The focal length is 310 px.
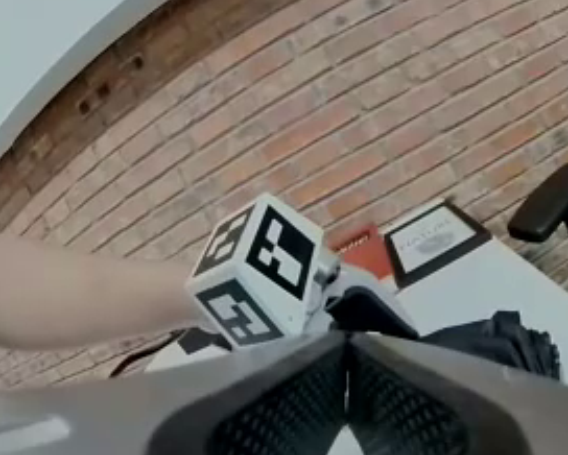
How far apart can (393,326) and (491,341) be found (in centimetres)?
11.3

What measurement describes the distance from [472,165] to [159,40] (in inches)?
30.68

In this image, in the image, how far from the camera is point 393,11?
0.54 metres

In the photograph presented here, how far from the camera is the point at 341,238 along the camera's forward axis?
0.71m

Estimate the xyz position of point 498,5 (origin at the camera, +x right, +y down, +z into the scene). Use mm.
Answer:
(459, -489, 482)

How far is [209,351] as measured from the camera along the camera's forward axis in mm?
668

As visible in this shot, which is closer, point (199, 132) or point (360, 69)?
point (360, 69)

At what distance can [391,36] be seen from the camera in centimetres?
55.6

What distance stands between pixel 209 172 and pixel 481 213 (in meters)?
0.64

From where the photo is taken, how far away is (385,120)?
61.4cm

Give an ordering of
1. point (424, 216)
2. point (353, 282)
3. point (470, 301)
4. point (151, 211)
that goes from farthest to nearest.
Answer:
point (151, 211)
point (424, 216)
point (470, 301)
point (353, 282)

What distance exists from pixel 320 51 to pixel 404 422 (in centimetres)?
67.0

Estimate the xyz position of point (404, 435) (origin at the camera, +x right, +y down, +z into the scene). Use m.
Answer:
(0.032, 0.062, 0.080)

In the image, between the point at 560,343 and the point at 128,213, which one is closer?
the point at 560,343

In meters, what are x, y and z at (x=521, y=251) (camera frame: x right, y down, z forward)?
(0.572, 0.077, 0.637)

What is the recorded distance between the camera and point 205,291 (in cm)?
21.4

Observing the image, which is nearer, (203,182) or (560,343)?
(560,343)

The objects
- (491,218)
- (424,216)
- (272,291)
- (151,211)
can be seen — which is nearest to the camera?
(272,291)

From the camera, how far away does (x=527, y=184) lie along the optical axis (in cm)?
59.5

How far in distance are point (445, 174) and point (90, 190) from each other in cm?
89.0

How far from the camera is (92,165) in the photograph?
0.78 meters

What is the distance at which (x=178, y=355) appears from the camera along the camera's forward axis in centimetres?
71.6
